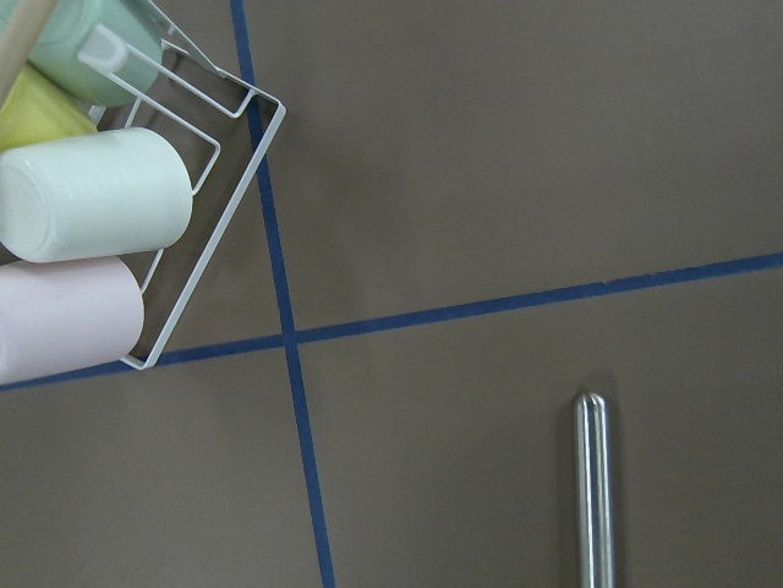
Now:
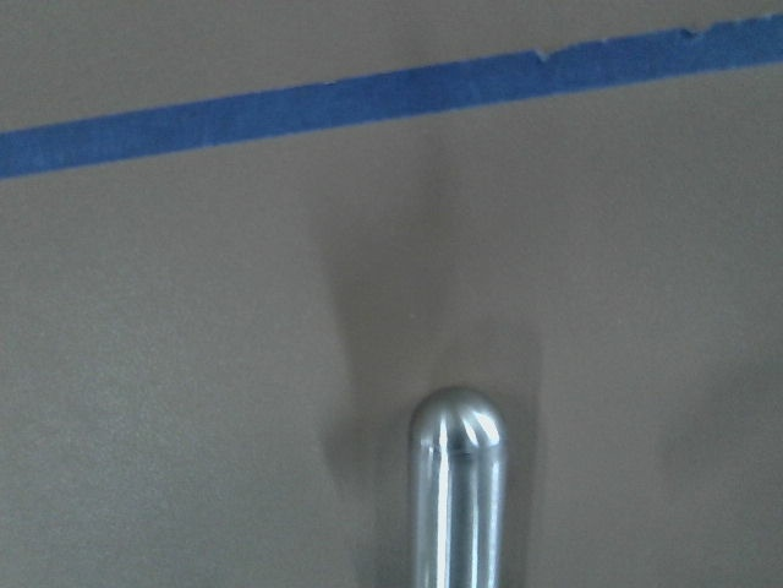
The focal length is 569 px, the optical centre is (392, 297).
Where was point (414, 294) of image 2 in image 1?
[568, 360]
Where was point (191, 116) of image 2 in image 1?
[496, 303]
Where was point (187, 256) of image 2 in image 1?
[491, 347]
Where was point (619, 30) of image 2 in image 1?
[627, 275]
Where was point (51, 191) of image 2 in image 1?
[450, 326]
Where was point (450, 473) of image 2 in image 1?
[587, 425]
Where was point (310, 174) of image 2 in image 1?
[533, 319]
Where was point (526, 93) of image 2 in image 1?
[601, 293]
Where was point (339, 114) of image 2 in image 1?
[542, 301]
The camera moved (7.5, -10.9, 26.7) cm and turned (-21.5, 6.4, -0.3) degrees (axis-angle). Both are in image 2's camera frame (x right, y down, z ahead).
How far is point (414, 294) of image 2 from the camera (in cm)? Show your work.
Same point in image 1: (568, 360)
Lens distortion: small
With the camera's turn undone = (568, 360) rotated by (21.5, -6.4, 0.3) degrees = (504, 144)
Shift in y = 144 − 294 = -150 px
Pixels from centre = 144 − 297 = -153 px
Depth = (focal length × move down − pixels from centre × move ahead) ÷ shift = (569 × (-10.9) − (-153) × 26.7) ÷ (-150) = (-6202.1 − (-4085.1)) ÷ (-150) = -2117 ÷ (-150) = 14.1 cm
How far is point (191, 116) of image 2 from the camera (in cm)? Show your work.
Same point in image 1: (496, 303)
Lens distortion: small
With the camera's turn undone = (496, 303) rotated by (21.5, -6.4, 0.3) degrees = (436, 82)
Shift in x = 436 − 191 = 245 px
Pixels from centre = 436 − 392 = 44 px
Depth = (focal length × move right − pixels from centre × move ahead) ÷ shift = (569 × 7.5 − 44 × 26.7) ÷ 245 = (4267.5 − 1174.8) ÷ 245 = 3092.7 ÷ 245 = 12.6 cm
